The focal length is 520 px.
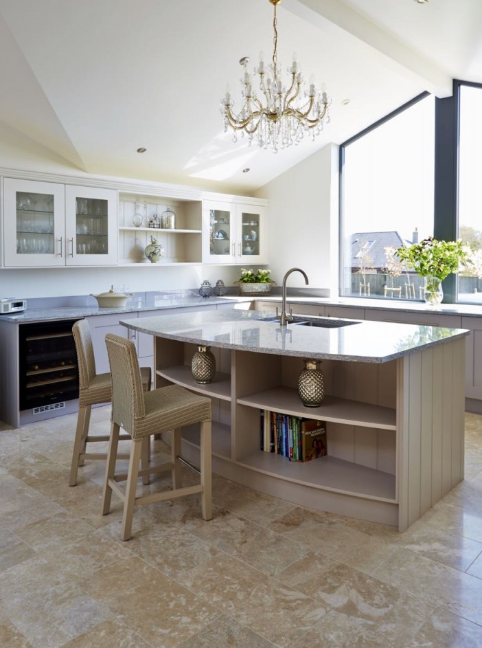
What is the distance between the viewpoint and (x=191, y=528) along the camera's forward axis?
2.54 m

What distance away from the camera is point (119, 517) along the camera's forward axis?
2653 millimetres

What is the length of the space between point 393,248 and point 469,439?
8.24 feet

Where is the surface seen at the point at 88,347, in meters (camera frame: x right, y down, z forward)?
(-0.91, 0.14, 3.11)

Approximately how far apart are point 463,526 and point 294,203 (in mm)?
4625

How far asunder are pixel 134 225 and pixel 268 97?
254 centimetres

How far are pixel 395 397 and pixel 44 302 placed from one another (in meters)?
3.44

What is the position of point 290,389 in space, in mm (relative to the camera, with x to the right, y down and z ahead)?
(288, 386, 3066)

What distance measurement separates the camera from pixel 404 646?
1732 mm

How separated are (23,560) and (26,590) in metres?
0.24

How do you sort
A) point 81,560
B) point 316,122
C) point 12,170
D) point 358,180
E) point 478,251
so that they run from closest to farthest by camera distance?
point 81,560, point 316,122, point 12,170, point 478,251, point 358,180

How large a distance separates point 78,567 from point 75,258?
3115 millimetres

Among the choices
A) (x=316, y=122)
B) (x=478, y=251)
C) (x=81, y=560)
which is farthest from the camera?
(x=478, y=251)

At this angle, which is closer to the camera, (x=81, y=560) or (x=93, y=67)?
(x=81, y=560)

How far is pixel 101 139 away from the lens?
4.71 meters

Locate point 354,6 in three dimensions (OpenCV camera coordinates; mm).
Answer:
(797, -2224, 3617)

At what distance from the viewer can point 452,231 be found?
5.15 metres

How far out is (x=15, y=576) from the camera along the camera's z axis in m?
2.16

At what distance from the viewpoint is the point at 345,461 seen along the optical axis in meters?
2.91

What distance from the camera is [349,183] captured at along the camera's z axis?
614 centimetres

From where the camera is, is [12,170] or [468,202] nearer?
[12,170]

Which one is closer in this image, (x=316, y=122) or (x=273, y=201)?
(x=316, y=122)

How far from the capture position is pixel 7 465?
3361 millimetres
